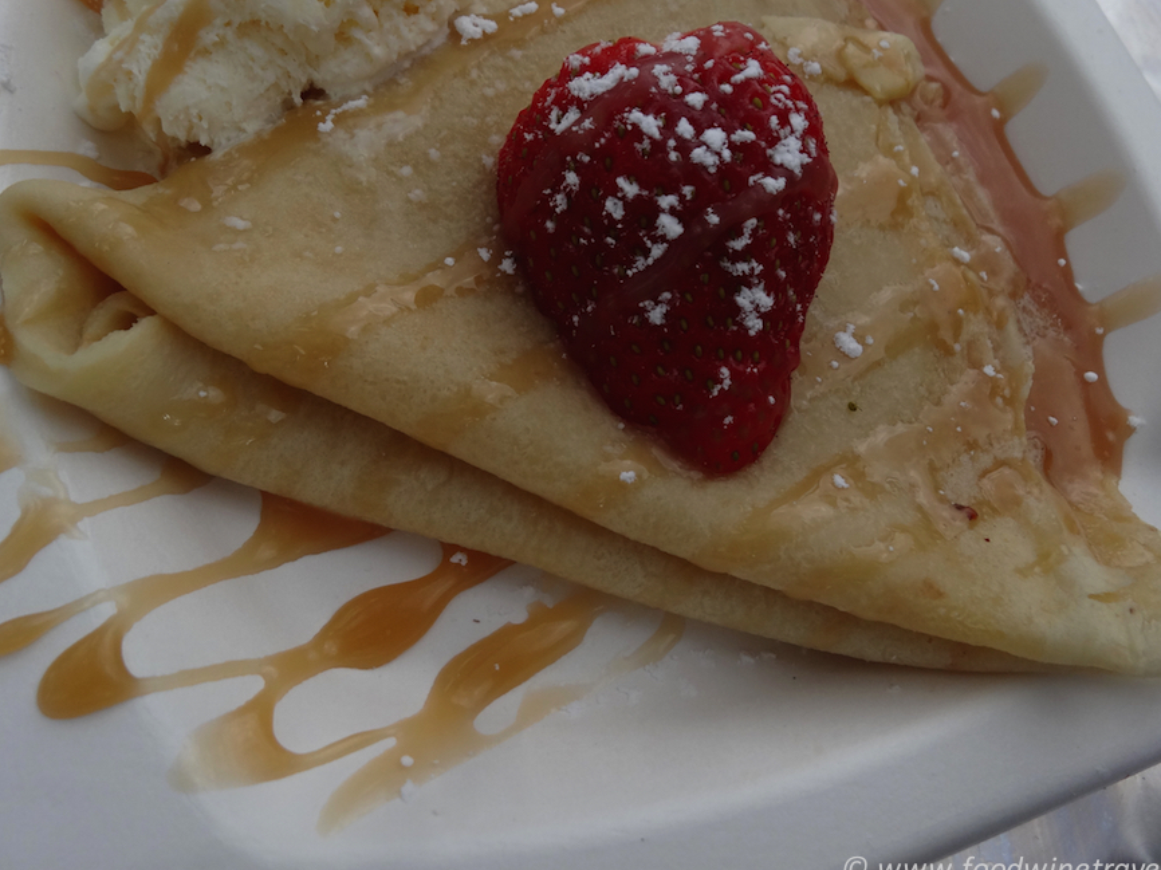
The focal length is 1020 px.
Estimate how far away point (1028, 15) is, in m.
0.13
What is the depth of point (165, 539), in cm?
9.4
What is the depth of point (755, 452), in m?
0.10
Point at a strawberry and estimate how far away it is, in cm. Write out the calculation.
Location: (675, 229)
Edges: (645, 43), (717, 471)
Size in the image = √((717 - 645)² + (471 - 43)²) = 434 px
Actual size ≈ 3.8 cm
Depth = focal length × actual size / size in the image = 1020 × 3.8 / 434 = 8.9 cm
